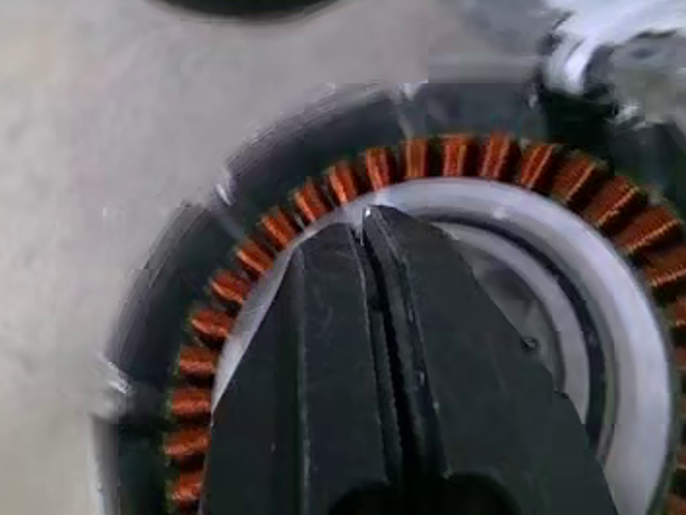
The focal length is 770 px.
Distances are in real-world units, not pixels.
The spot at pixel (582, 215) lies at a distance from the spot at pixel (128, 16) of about 134 millimeters.
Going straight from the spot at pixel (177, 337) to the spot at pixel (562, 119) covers 68 millimeters.
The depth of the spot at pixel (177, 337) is 121 millimeters.
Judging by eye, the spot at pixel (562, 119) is 116 millimeters from the camera.
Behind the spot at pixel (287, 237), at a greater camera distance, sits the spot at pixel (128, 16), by 71 millimeters.
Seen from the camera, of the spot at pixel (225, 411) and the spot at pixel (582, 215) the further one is the spot at pixel (582, 215).
